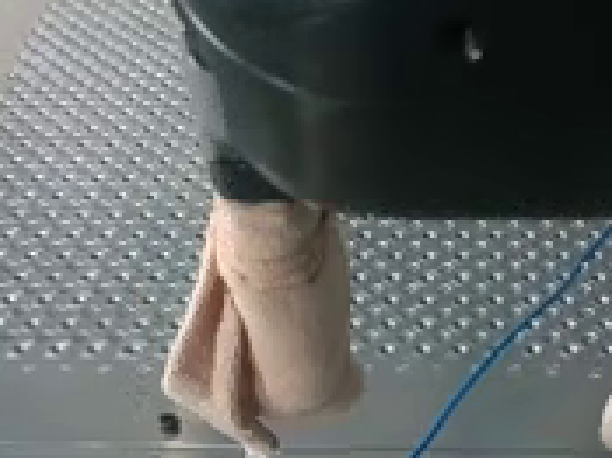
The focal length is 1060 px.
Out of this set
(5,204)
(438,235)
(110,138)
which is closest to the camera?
(438,235)

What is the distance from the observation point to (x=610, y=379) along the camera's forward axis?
1.786 ft

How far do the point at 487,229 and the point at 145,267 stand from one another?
21.0 cm

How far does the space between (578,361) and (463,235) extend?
0.13 metres

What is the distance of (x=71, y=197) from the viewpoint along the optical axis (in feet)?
2.37

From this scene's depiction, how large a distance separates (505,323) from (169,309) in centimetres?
19.3

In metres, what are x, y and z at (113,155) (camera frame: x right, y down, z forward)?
(-0.130, -0.049, 0.756)

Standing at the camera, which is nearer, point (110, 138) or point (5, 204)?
point (5, 204)

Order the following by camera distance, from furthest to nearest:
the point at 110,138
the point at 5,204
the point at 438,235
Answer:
1. the point at 110,138
2. the point at 5,204
3. the point at 438,235

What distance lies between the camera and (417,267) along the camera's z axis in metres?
0.63

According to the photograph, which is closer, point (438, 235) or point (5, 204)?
point (438, 235)

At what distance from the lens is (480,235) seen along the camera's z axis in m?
0.65

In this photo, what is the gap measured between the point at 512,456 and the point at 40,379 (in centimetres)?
25.7

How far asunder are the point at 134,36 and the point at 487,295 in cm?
42.0

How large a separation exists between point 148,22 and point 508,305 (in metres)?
0.45

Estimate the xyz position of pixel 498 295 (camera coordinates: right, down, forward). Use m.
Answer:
(0.111, 0.038, 0.605)

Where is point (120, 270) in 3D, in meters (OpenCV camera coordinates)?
(-0.110, 0.026, 0.656)

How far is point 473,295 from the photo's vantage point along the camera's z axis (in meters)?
0.61

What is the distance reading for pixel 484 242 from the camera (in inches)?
25.36

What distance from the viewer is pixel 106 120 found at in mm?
793

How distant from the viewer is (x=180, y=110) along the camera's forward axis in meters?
0.80

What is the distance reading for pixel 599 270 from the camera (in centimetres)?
61.3
